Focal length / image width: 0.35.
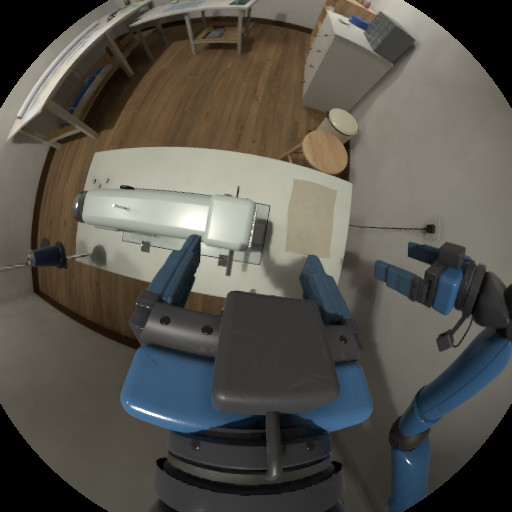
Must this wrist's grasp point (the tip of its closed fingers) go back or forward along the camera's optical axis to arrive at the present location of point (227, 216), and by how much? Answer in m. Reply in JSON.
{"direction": "forward", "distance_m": 0.127}

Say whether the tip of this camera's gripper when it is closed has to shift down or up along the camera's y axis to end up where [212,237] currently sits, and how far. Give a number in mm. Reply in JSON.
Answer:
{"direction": "up", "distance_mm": 32}

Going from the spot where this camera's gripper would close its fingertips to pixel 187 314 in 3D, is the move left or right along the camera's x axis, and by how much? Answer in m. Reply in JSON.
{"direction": "left", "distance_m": 0.026}

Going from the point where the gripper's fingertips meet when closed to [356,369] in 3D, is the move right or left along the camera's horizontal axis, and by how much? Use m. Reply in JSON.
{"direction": "right", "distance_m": 0.044}

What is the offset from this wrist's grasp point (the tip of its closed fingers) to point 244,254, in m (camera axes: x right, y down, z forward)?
(-0.032, -0.006, 0.377)

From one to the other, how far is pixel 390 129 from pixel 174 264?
1304mm

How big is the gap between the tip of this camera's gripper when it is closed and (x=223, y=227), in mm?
146

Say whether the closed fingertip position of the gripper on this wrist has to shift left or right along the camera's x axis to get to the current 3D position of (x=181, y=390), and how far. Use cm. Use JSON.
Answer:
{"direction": "left", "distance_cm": 2.1}

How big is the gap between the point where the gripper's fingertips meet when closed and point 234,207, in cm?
15.4

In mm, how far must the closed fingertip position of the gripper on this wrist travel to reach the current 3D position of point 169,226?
200

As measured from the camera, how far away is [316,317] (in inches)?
2.02

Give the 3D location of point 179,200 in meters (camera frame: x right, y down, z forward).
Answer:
(-0.133, -0.096, 0.279)

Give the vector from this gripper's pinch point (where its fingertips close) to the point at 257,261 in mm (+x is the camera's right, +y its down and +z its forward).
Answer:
(7, 15, 383)

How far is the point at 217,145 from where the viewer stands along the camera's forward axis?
47.09 inches

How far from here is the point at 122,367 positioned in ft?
2.960

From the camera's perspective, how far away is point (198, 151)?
49.0cm

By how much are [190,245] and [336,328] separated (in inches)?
4.41

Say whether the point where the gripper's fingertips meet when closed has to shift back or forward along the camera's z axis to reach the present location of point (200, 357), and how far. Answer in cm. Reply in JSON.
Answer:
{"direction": "back", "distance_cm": 10.4}

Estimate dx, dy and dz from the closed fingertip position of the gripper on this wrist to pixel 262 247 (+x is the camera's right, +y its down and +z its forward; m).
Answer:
(0.022, -0.027, 0.380)

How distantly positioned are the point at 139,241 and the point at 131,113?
5.671 feet
